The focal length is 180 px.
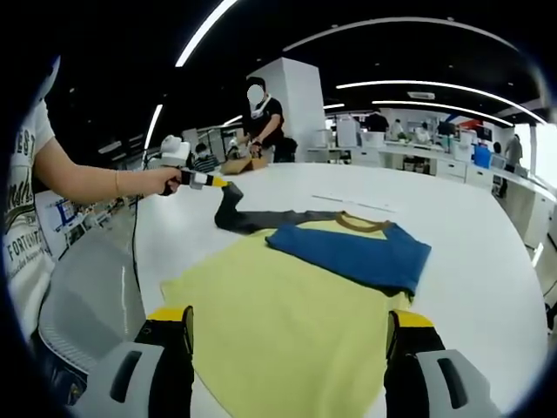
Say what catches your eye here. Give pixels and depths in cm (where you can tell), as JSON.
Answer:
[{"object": "white table", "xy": [470, 244]}, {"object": "yellow shirt", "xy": [287, 305], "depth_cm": 23.1}, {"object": "brown collar", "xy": [359, 224], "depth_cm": 39.6}, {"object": "grey sleeve", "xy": [253, 218], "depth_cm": 50.6}]

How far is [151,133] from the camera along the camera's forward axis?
346.2 centimetres

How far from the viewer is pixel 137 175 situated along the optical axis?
0.279m

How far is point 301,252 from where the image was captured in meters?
0.328

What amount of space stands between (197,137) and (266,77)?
9.784 ft

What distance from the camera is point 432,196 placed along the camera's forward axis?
0.506m

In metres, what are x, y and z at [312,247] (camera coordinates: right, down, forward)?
(0.046, 0.043, 0.336)

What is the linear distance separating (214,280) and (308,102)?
10.826ft

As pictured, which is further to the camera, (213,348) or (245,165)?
(245,165)

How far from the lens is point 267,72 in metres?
2.385

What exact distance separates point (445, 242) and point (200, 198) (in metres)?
0.940

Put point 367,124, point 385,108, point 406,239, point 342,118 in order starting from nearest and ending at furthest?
point 406,239
point 342,118
point 367,124
point 385,108

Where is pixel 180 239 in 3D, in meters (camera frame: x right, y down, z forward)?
(-0.299, 0.041, 0.453)

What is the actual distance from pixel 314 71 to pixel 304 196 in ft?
11.280

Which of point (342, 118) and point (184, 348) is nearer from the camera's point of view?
point (184, 348)

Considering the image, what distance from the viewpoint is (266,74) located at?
241.2cm

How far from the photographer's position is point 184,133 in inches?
162.33

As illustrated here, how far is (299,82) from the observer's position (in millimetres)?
2446
